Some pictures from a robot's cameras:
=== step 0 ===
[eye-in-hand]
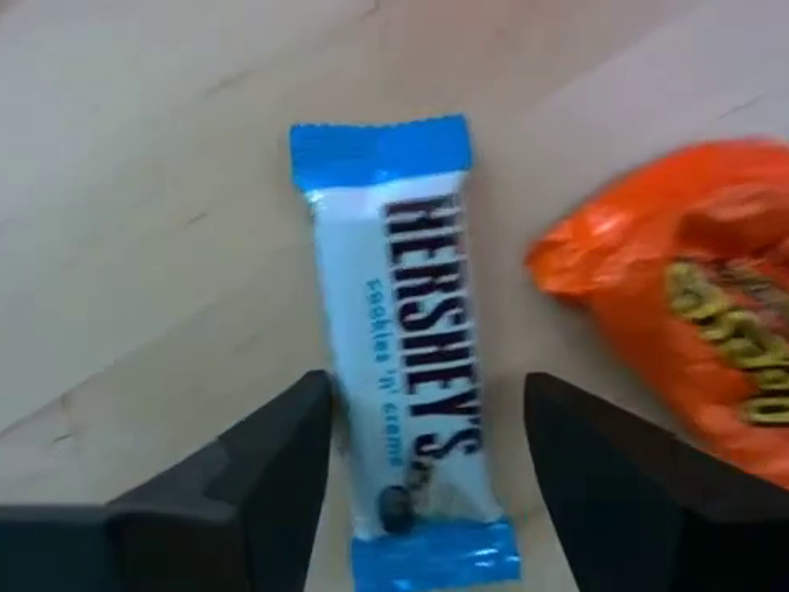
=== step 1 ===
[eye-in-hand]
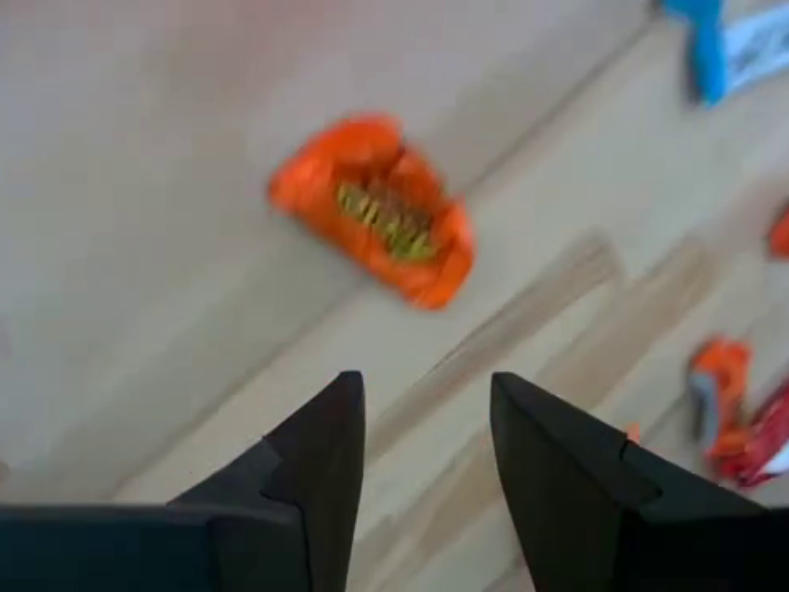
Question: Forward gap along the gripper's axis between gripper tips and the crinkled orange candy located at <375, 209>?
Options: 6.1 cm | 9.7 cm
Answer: 9.7 cm

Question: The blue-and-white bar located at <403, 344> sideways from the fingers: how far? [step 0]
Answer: 0.6 cm left.

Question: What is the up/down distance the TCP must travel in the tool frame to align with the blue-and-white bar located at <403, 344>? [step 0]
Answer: 1.3 cm up.

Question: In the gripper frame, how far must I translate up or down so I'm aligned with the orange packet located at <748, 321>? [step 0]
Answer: 1.9 cm up.

